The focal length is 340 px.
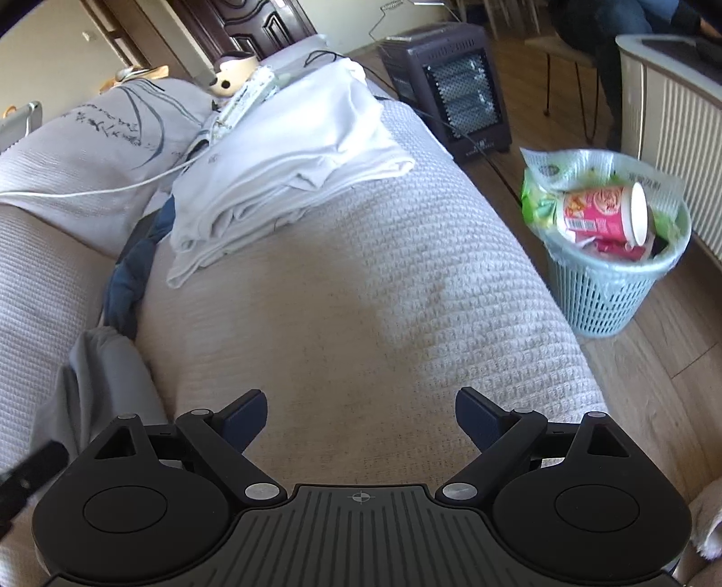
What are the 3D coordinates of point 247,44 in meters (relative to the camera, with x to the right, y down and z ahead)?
(-1.161, -2.677, 2.416)

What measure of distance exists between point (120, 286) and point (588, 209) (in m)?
0.68

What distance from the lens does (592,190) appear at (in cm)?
35.3

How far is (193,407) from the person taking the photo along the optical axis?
28.4 cm

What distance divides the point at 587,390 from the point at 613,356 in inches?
16.21

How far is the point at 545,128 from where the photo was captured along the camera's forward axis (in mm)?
901

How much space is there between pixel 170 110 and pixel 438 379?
4.496ft

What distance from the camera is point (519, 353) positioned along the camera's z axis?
0.21 meters

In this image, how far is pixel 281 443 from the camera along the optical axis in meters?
0.23

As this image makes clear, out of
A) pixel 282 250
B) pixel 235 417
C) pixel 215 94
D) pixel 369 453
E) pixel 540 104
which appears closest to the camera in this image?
pixel 235 417

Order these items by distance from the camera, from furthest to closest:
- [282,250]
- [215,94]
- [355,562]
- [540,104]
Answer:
[215,94] > [540,104] > [282,250] > [355,562]

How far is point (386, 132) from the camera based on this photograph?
321 millimetres

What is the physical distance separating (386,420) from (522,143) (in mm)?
1049

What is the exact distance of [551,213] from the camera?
0.39m

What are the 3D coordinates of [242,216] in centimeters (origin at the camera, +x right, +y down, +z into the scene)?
(-13.3, -10.7, 34.5)

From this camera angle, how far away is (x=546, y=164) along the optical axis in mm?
391

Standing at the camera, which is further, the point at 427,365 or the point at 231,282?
the point at 231,282

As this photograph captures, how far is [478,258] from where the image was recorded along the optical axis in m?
0.26

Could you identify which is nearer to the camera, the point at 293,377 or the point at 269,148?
the point at 293,377

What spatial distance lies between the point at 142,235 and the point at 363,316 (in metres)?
0.57

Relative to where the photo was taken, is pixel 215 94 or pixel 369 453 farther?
pixel 215 94

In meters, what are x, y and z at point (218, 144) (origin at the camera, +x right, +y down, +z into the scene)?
(-0.198, -0.229, 0.386)

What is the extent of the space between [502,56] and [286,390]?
206.7cm
